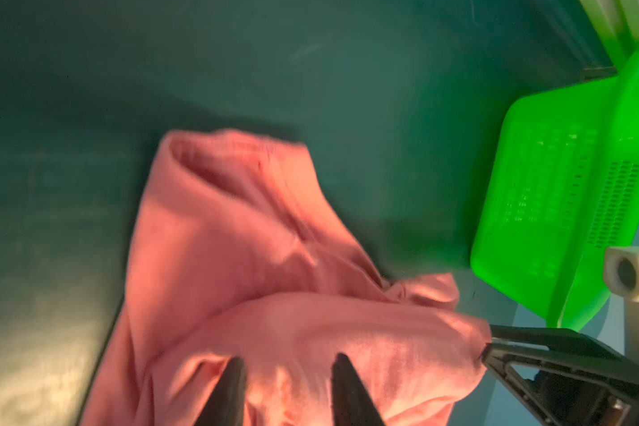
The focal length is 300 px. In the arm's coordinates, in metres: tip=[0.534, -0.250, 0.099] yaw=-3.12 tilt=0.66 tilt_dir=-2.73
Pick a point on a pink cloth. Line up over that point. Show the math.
Pink cloth: at (258, 248)
Where the gripper would land: (206, 261)
Gap right in the image ≈ 0.028 m
Gap up in the image ≈ -0.001 m
Image right, in the arm's axes = (cos(yaw), sin(yaw)) = (cos(-3.12), sin(-3.12)) = (-1.000, -0.022)
Image up, in the arm's axes = (-sin(yaw), cos(yaw)) = (0.022, -1.000)
Move = gap right × image right + gap up × image up = 0.028 × (-1.000, -0.022) + (-0.001) × (0.022, -1.000) = (-0.028, 0.000) m
Target = tip + move = (0.534, -0.250) + (-0.028, 0.000) = (0.506, -0.250) m
Length of the move = √((-0.028)² + 0.000²) = 0.028 m
Lined up already (within 0.02 m)? 0.028 ≥ 0.02, so no
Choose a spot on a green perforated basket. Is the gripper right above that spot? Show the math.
Green perforated basket: at (562, 188)
Where the gripper would land: (206, 261)
Gap right in the image ≈ 0.294 m
Gap up in the image ≈ 0.003 m
Image right, in the arm's axes = (cos(yaw), sin(yaw)) = (cos(-3.12), sin(-3.12)) = (-1.000, -0.022)
Image up, in the arm's axes = (-sin(yaw), cos(yaw)) = (0.022, -1.000)
Move = gap right × image right + gap up × image up = 0.294 × (-1.000, -0.022) + 0.003 × (0.022, -1.000) = (-0.294, -0.009) m
Target = tip + move = (0.534, -0.250) + (-0.294, -0.009) = (0.240, -0.259) m
Length of the move = √((-0.294)² + (-0.009)²) = 0.294 m
Lined up (within 0.02 m)? 0.294 ≥ 0.02, so no
